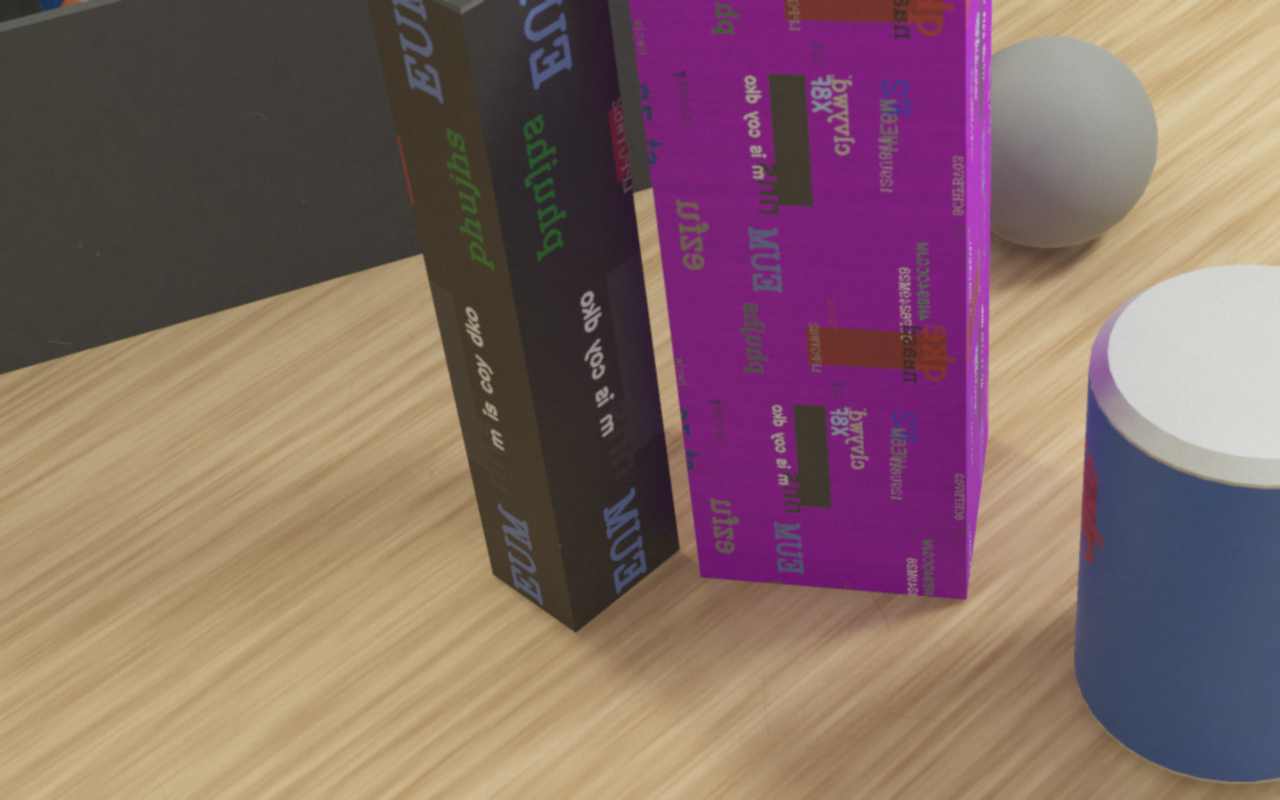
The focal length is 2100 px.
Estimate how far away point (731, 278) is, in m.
0.511
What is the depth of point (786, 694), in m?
0.553
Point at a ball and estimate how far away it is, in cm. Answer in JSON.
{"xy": [1066, 141], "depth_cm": 63.3}
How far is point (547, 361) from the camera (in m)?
0.517
